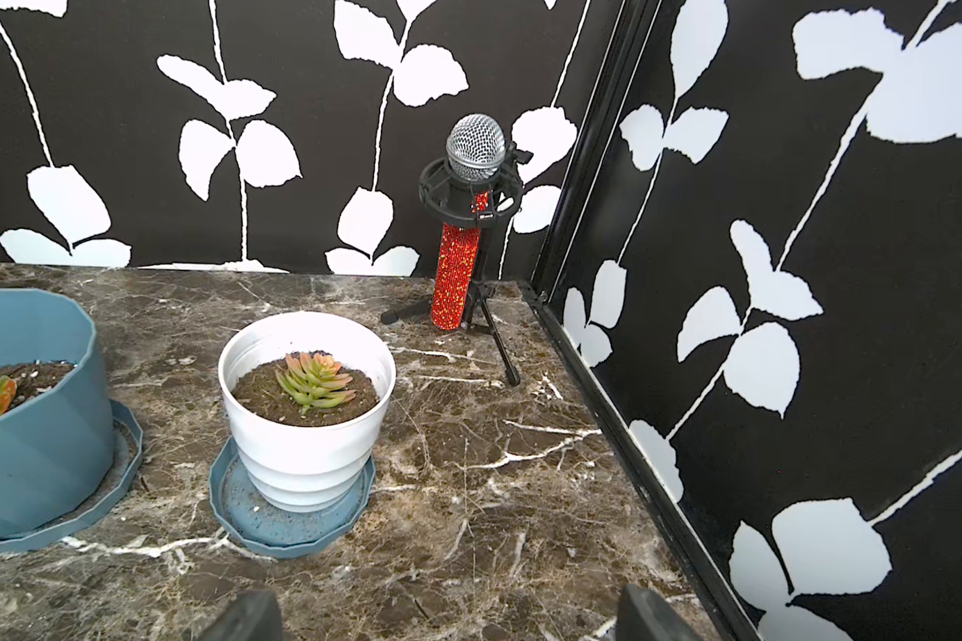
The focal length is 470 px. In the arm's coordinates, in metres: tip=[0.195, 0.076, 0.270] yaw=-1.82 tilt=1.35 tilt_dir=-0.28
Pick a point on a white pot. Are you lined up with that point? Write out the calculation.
White pot: at (311, 461)
Going straight down, the gripper lands: below the image
Error right in the image ≈ -0.065 m
Error up in the image ≈ 0.163 m
Image right, in the arm's axes = (cos(yaw), sin(yaw)) = (cos(-1.82), sin(-1.82)) = (-0.247, -0.969)
Image up, in the arm's axes = (-sin(yaw), cos(yaw)) = (0.969, -0.247)
Move = error right × image right + error up × image up = -0.065 × (-0.247, -0.969) + 0.163 × (0.969, -0.247) = (0.174, 0.023) m
New position = tip + move = (0.195, 0.076) + (0.174, 0.023) = (0.369, 0.099) m
Length of the move = √(0.174² + 0.023²) = 0.176 m
Lined up (within 0.02 m)? 0.176 ≥ 0.02, so no
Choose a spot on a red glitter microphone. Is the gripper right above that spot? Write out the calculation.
Red glitter microphone: at (459, 257)
Going straight down, the gripper lands: below the image
Error right in the image ≈ 0.038 m
Error up in the image ≈ 0.389 m
Image right, in the arm's axes = (cos(yaw), sin(yaw)) = (cos(-1.82), sin(-1.82)) = (-0.247, -0.969)
Image up, in the arm's axes = (-sin(yaw), cos(yaw)) = (0.969, -0.247)
Move = error right × image right + error up × image up = 0.038 × (-0.247, -0.969) + 0.389 × (0.969, -0.247) = (0.368, -0.133) m
New position = tip + move = (0.195, 0.076) + (0.368, -0.133) = (0.563, -0.057) m
Length of the move = √(0.368² + (-0.133)²) = 0.391 m
Lined up (within 0.02 m)? 0.391 ≥ 0.02, so no
